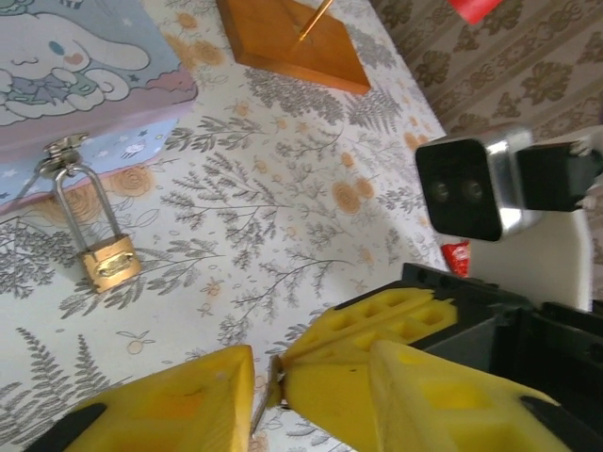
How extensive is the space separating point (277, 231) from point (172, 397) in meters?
0.253

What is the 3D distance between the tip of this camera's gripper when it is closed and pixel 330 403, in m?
0.027

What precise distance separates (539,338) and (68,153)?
0.229m

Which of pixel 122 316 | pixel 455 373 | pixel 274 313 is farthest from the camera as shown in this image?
pixel 274 313

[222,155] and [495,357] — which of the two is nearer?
[495,357]

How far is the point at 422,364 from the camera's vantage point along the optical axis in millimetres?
76

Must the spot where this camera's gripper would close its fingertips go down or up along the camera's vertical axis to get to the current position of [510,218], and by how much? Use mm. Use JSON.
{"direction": "up", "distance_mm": 37}

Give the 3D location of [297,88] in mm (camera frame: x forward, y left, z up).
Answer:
(430, 9, 162)

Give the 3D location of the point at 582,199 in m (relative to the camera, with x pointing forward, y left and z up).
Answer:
(0.121, -0.092, 0.009)

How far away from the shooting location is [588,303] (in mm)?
131

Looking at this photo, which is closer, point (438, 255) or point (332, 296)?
point (332, 296)

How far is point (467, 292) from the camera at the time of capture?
0.138 meters

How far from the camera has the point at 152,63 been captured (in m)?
0.217

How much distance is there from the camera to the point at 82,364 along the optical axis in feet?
0.655

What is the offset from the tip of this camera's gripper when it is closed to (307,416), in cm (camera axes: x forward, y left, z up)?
(2.1, 0.1, -2.5)

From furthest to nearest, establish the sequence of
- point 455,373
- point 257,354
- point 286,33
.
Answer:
point 286,33
point 257,354
point 455,373

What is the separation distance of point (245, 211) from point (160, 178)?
72 millimetres

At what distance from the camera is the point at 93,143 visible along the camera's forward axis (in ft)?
0.648

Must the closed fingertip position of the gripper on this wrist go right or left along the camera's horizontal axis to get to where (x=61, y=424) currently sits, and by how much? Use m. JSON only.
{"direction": "left", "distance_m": 0.042}

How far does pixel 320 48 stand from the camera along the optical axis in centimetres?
46.7

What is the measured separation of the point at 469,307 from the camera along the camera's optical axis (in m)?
0.126

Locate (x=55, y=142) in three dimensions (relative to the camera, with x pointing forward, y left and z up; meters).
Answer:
(0.171, 0.118, 0.040)

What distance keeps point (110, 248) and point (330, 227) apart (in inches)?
8.24

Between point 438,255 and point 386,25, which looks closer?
point 438,255

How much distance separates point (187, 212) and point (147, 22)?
12.8 cm

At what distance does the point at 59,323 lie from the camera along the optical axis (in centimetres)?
20.1
